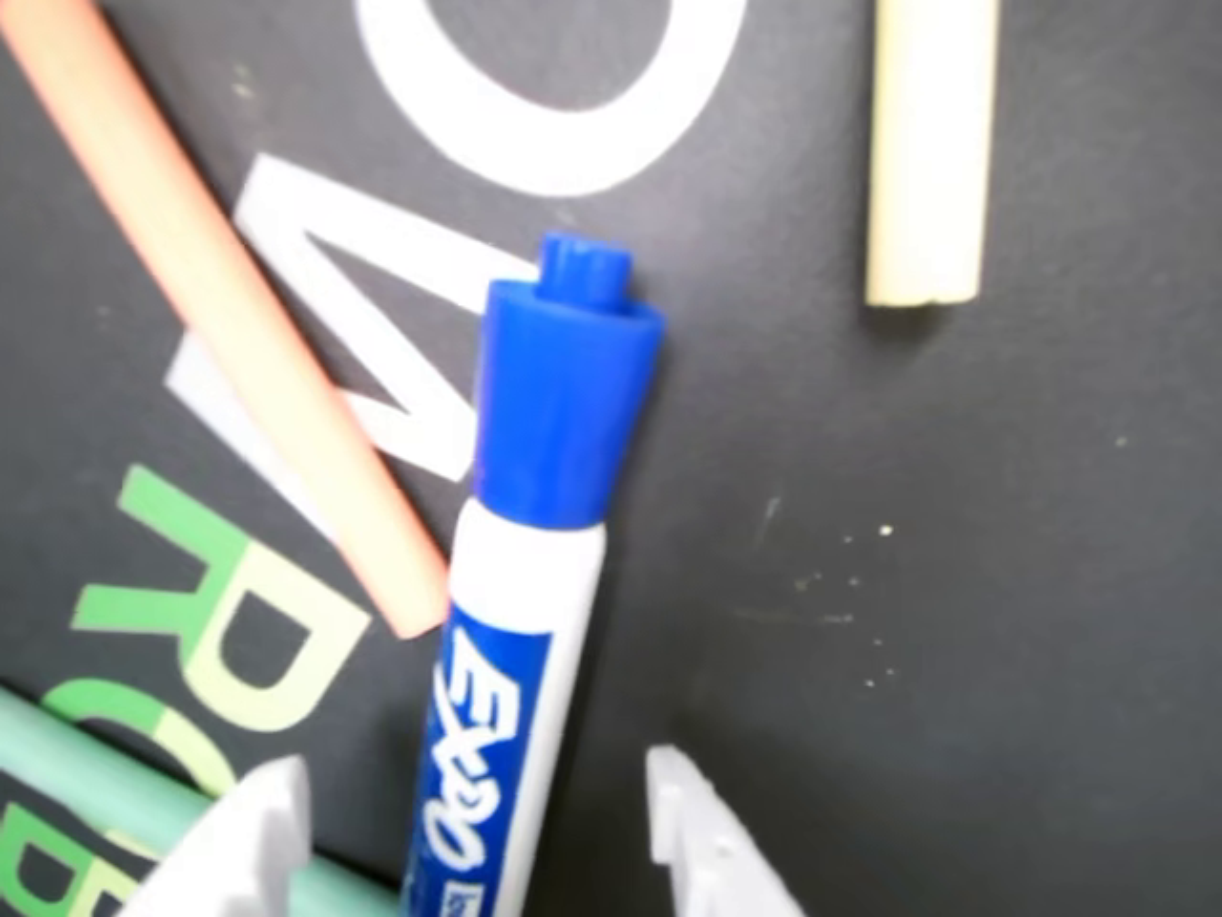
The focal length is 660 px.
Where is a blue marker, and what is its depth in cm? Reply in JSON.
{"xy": [569, 344], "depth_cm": 6.0}
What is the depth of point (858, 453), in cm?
7.9
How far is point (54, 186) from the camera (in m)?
0.081
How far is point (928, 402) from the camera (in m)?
0.076
